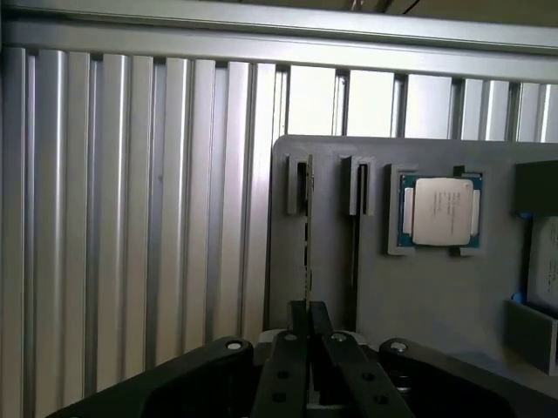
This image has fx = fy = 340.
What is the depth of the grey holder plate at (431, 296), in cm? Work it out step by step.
True size ≈ 16.8 cm
Opposite edges: (270, 260), (520, 268)
Apparent size = √((520 − 270)² + (268 − 260)²) = 250 px
Depth = focal length × true size ÷ apparent size = 340 × 16.8 ÷ 250 = 22.8 cm
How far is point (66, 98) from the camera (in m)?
0.219
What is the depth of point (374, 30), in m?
0.223
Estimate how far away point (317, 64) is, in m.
0.224
